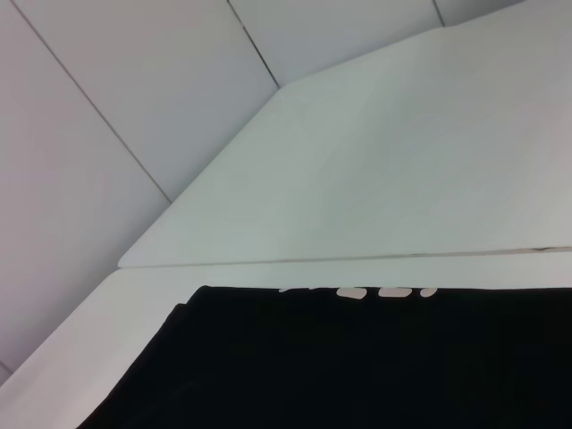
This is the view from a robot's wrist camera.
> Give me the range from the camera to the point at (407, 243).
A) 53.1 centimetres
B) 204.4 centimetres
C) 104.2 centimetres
A)
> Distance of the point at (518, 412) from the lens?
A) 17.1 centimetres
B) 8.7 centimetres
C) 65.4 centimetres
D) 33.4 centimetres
D)
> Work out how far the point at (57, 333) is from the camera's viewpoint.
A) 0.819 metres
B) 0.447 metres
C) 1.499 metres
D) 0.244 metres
A)
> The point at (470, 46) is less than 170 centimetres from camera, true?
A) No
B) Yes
B)
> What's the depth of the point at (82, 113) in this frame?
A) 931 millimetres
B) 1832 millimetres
A)
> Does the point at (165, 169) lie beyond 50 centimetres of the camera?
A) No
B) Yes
B)
